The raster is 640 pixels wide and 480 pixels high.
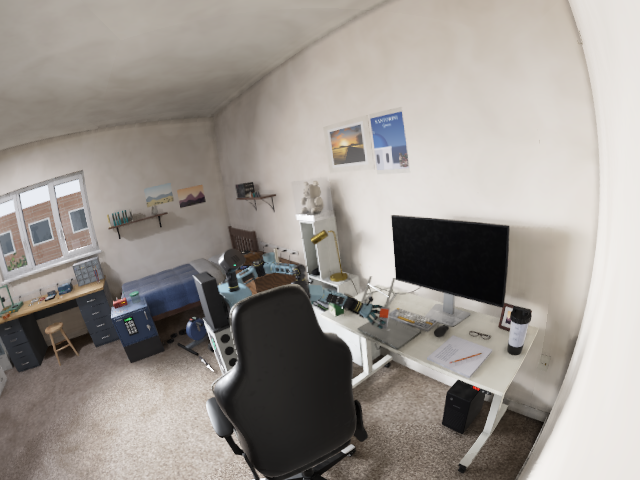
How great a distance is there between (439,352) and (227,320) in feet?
3.677

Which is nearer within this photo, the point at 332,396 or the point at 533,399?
the point at 332,396

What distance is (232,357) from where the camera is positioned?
155.5 centimetres

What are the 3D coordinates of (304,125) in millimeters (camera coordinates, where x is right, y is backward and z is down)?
(-138, -2486, -1017)

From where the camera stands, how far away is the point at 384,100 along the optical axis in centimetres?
176.0

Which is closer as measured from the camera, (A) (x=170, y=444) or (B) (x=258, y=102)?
(A) (x=170, y=444)

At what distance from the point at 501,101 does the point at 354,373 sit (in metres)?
2.205

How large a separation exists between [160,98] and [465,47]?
3106mm

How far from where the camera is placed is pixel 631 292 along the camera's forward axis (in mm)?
122

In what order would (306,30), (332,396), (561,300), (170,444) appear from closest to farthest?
(332,396) → (561,300) → (170,444) → (306,30)

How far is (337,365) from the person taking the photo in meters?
0.920

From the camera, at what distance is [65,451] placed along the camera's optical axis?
4.216ft

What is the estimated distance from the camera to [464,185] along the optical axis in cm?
150.5

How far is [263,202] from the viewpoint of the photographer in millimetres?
3490

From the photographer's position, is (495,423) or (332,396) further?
(495,423)

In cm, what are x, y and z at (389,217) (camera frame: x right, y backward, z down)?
(48.6, -202.1, -15.7)

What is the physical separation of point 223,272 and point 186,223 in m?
1.125

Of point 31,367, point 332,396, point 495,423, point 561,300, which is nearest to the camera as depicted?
point 332,396

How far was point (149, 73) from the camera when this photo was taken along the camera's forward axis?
6.719 ft

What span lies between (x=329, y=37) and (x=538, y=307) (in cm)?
234.9

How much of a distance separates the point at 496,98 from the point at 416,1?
0.792 m

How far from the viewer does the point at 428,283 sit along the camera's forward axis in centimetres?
159.7

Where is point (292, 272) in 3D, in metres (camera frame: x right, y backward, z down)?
(-0.173, -1.849, 0.205)
